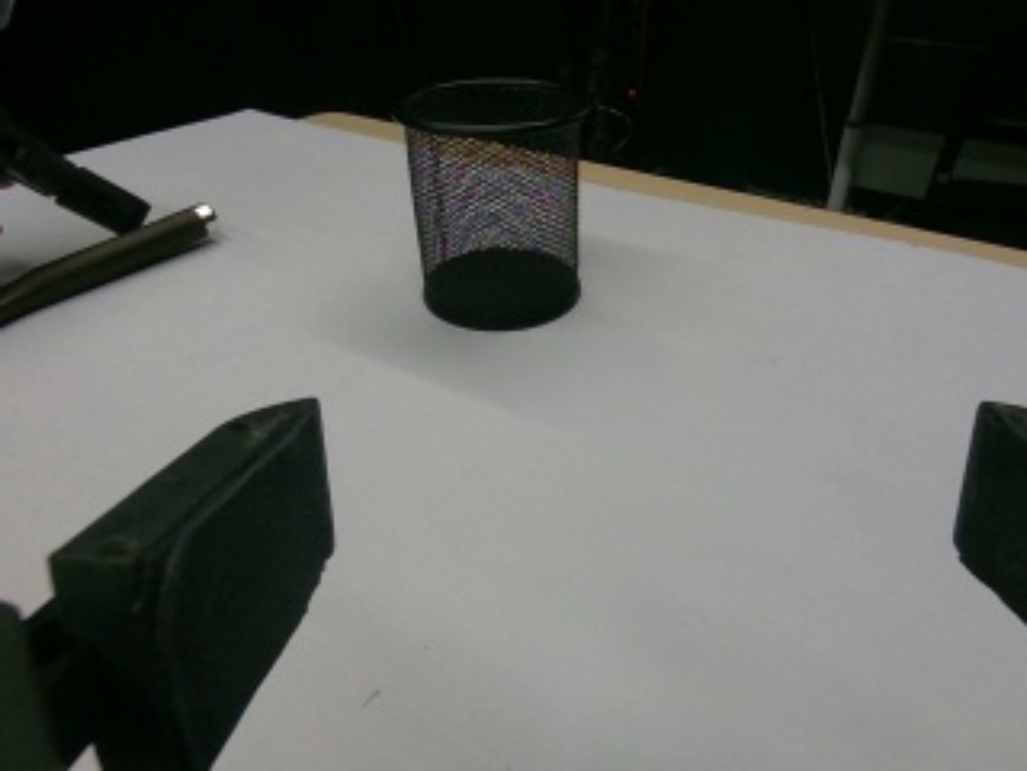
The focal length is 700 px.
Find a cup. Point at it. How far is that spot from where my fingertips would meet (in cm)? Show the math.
Where the fingertips would meet: pixel (634, 424), depth ≈ 11.2 cm
Cup: pixel (492, 130), depth ≈ 28.3 cm
Forward = object depth - fingertip depth = 28.3 - 11.2 = 17.1 cm
Right of the fingertips ≈ -4.4 cm
Down from the fingertips ≈ -11.0 cm
Straight-line distance = √(forward² + right² + down²) = √(17.1² + (-4.4)² + (-11.0)²) = 20.8 cm
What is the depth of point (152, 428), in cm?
27.8
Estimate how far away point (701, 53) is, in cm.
189.7
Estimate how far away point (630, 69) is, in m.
2.026
